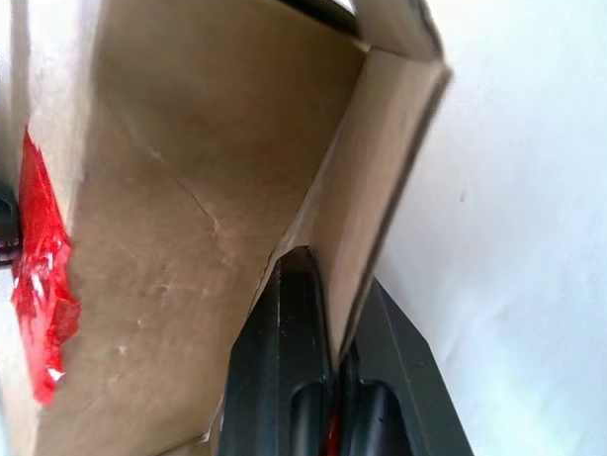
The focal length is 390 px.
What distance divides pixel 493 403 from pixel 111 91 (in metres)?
0.111

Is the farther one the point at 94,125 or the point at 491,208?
the point at 491,208

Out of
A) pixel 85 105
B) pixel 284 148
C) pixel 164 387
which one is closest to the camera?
pixel 85 105

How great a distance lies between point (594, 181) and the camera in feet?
0.276

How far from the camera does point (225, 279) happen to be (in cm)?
9.9

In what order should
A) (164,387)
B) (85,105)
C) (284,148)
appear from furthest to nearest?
(164,387), (284,148), (85,105)

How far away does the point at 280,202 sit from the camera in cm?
9.0

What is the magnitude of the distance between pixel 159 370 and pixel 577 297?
0.106 meters

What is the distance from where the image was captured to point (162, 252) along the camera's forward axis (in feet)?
0.276

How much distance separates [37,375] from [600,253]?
0.440 feet

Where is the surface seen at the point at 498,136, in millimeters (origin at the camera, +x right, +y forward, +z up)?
(49, 96, 23)

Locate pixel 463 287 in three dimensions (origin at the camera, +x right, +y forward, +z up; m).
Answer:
(0.043, 0.104, -0.016)

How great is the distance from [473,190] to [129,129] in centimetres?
8.2

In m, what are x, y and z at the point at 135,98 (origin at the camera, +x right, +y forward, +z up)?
(-0.028, 0.063, 0.021)

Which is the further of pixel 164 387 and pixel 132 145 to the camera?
pixel 164 387

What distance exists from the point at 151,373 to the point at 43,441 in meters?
0.034

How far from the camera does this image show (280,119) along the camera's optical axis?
3.01 inches

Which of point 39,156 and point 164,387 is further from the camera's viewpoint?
point 164,387

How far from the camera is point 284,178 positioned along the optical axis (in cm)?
8.7

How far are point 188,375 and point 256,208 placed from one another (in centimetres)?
6.0

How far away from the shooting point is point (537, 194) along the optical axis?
9.2 centimetres

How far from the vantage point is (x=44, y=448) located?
106 millimetres

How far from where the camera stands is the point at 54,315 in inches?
3.21
